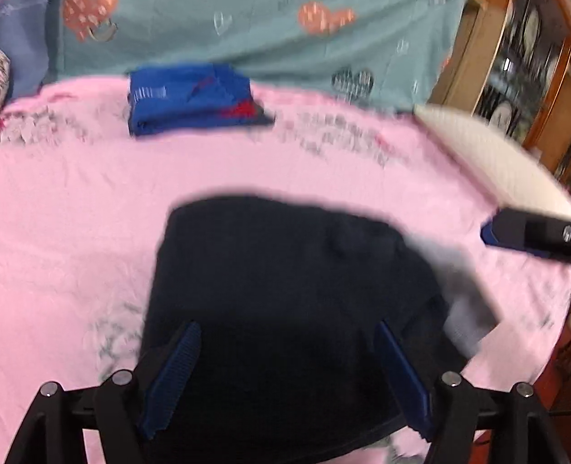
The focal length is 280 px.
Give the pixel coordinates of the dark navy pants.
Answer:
(287, 323)

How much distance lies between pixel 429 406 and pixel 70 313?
0.230 metres

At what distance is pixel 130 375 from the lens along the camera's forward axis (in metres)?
0.065

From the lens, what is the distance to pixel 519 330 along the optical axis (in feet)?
0.834

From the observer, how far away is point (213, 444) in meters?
0.102

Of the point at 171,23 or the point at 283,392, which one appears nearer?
the point at 283,392

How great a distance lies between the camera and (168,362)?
79 millimetres

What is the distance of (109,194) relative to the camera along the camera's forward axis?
0.272 metres

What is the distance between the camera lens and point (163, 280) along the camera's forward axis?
0.146m

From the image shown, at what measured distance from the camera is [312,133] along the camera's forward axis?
0.531 m

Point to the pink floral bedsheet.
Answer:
[37, 255]

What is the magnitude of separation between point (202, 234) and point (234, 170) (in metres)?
0.216

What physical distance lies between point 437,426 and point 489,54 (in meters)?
1.254

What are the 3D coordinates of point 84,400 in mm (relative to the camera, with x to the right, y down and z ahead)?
(-63, 51, 58)

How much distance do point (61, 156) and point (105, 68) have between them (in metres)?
0.369

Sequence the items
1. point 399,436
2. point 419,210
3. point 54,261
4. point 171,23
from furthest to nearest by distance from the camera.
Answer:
point 171,23
point 419,210
point 54,261
point 399,436

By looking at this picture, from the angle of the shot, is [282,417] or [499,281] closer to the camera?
[282,417]

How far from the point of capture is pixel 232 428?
0.107m

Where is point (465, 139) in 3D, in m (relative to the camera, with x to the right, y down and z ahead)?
(0.540, -0.287, 0.683)
